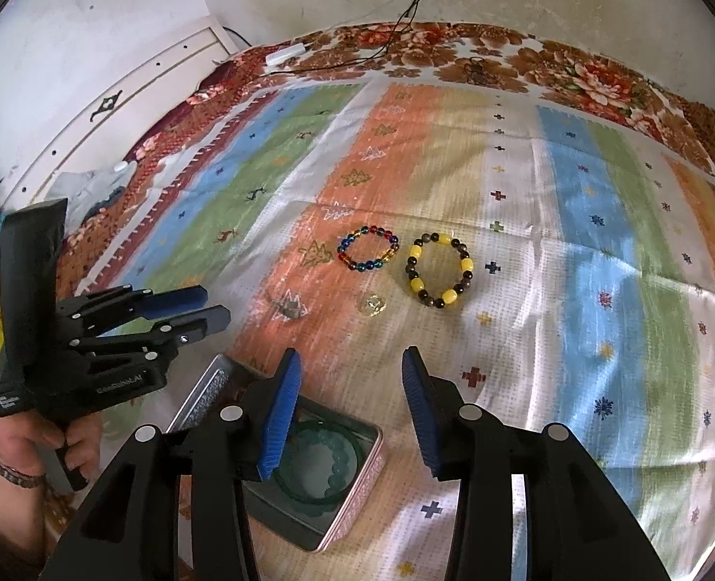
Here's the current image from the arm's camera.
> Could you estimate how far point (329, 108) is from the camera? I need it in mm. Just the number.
526
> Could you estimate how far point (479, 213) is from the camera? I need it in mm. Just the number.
324
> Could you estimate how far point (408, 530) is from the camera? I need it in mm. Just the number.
168
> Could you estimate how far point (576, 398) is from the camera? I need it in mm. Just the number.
201
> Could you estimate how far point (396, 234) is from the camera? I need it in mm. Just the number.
332
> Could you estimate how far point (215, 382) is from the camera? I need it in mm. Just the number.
214
